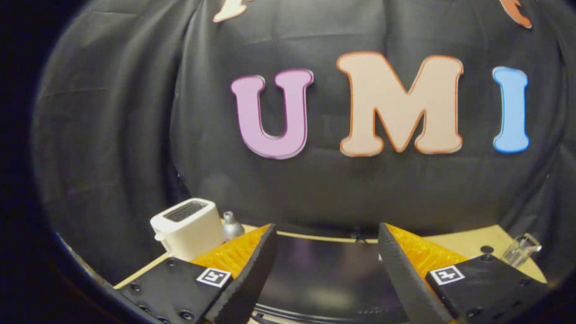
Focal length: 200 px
The estimated depth of the spot at (392, 136) from the camera is 48.7 cm.
Of the spot at (405, 65) and the spot at (200, 115), the camera is closer to the spot at (405, 65).
From where the picture was taken, the spot at (475, 152) is about 40.3 cm away.
As far as I can tell, the spot at (447, 165) is 45.1 cm from the camera.
